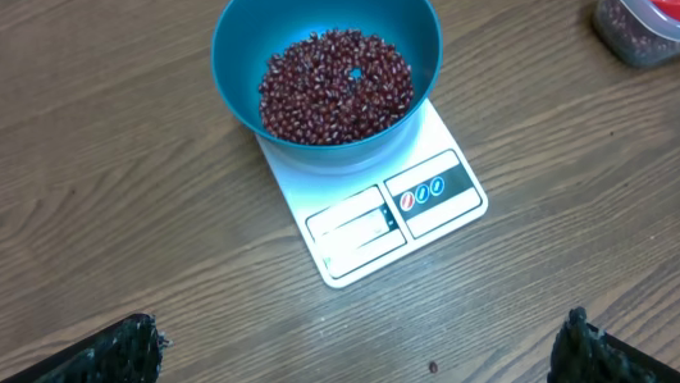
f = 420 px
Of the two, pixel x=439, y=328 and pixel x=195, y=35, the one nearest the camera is pixel x=439, y=328.
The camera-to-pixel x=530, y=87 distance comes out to 39 centimetres.
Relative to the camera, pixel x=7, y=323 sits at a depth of 36 centimetres.
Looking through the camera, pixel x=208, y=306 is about 35 centimetres away.
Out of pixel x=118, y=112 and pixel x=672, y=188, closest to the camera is pixel x=672, y=188.
